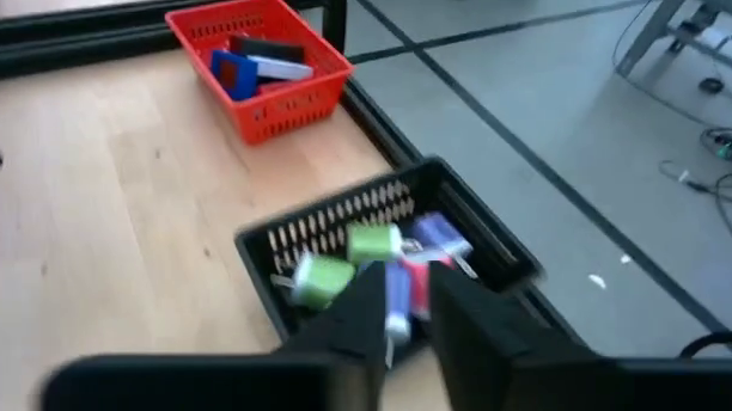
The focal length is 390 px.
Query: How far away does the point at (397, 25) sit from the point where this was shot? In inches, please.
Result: 81.5in
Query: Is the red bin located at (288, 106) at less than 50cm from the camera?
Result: yes
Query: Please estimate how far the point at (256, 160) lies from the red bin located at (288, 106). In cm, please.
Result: 5.2cm
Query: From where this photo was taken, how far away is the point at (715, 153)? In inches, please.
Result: 66.3in
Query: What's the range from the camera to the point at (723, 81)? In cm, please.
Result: 206.6cm
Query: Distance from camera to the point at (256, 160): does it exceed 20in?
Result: no
